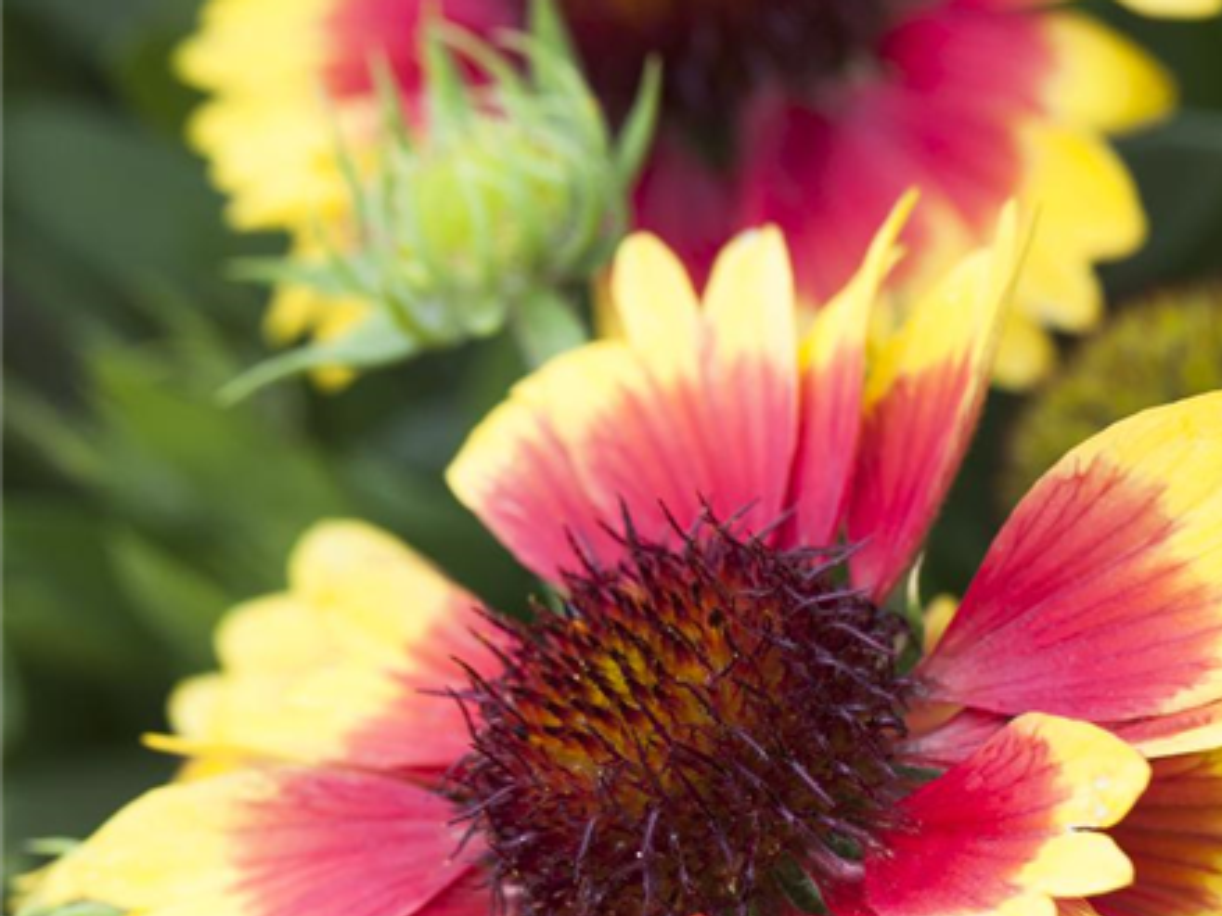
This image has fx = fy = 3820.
- need width of the flower disc floret at <686, 736>
In centimeters, please. Roughly is fine. Return JSON.
- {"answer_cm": 3}
- Estimate the camera's range to the flower disc floret at <686, 736>. In centimeters, please. Roughly is fine. Return JSON.
- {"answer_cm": 22}
- Distance of the red and yellow flower at <716, 767> from the lens? In centimeters, please. Roughly is fine. Return JSON.
- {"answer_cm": 22}
